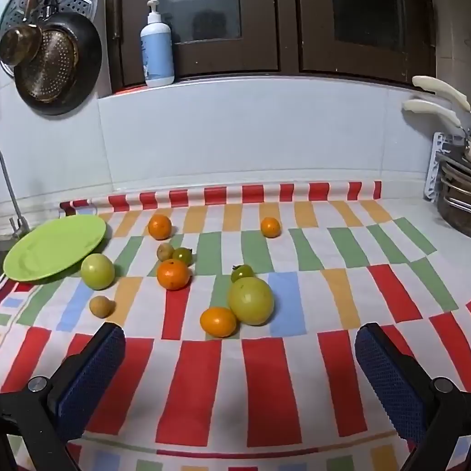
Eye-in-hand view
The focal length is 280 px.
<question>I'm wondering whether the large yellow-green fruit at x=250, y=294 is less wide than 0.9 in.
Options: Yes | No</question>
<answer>No</answer>
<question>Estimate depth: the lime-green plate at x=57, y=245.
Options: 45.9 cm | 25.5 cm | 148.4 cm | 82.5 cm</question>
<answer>45.9 cm</answer>
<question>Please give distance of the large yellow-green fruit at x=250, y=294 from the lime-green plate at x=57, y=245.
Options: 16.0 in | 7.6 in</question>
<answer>16.0 in</answer>
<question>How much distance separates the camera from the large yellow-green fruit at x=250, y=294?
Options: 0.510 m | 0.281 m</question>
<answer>0.281 m</answer>
